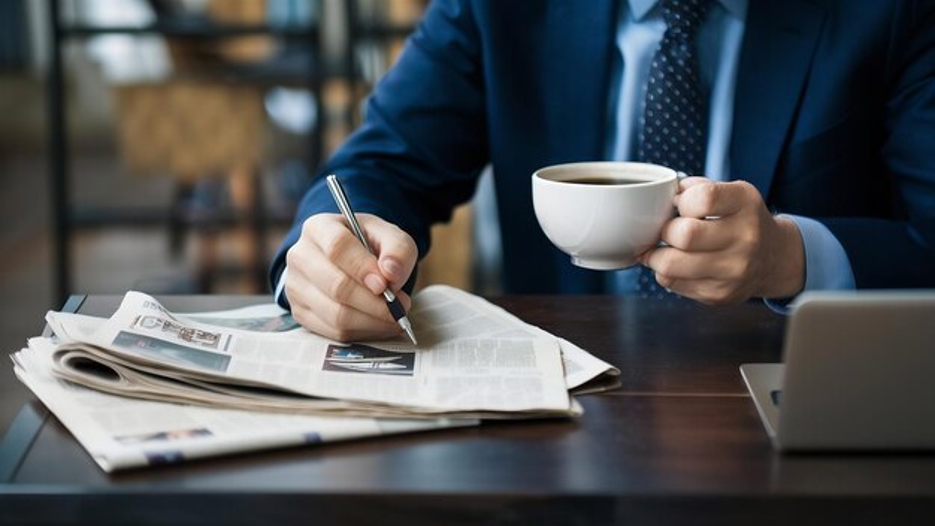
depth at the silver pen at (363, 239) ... 1.4 m
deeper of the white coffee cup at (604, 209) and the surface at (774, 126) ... the surface at (774, 126)
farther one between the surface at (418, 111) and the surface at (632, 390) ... the surface at (418, 111)
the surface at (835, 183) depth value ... 1.7 m
